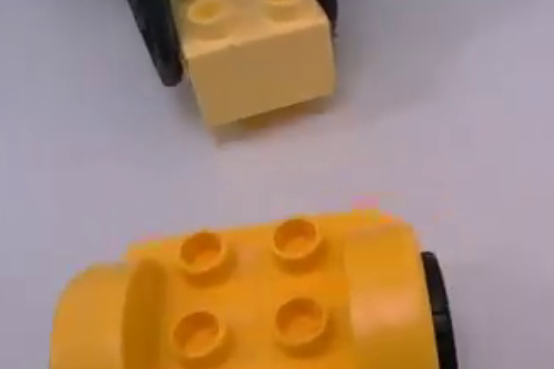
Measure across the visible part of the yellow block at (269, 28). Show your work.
Actual size ≈ 3.2 cm
Edge pixels: (183, 51), (324, 15)
Size in pixels = √((324 − 183)² + (51 − 15)²) = 146 px
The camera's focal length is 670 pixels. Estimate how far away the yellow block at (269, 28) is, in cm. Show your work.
Distance = focal length × actual size / size in pixels = 670 × 3.2 / 146 = 14.7 cm
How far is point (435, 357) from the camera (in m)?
0.093
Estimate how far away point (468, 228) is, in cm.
14.0
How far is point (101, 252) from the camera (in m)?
0.149
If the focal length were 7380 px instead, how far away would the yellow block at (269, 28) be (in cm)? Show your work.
Distance = focal length × actual size / size in pixels = 7380 × 3.2 / 146 = 161.8 cm
